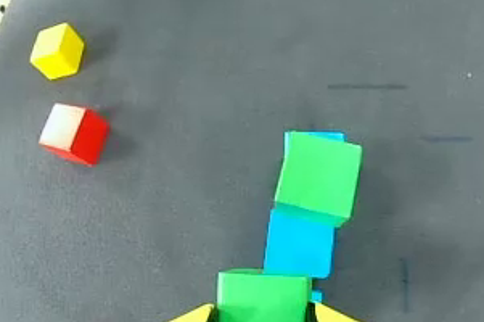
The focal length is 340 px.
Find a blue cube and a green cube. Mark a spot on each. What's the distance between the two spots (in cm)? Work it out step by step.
Blue cube: pixel (301, 243), depth ≈ 15.2 cm
Green cube: pixel (315, 189), depth ≈ 13.0 cm
Offset across the image ≈ 2.5 cm
Depth offset = 15.2 − 13.0 = 2.2 cm
Total distance = √(offset across the image² + depth offset²) = √(2.5² + 2.2²) = 3.3 cm
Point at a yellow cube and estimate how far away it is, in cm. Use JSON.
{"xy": [58, 47], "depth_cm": 19.5}
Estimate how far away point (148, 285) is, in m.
0.180
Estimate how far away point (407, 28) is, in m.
0.213
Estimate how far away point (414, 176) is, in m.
0.186
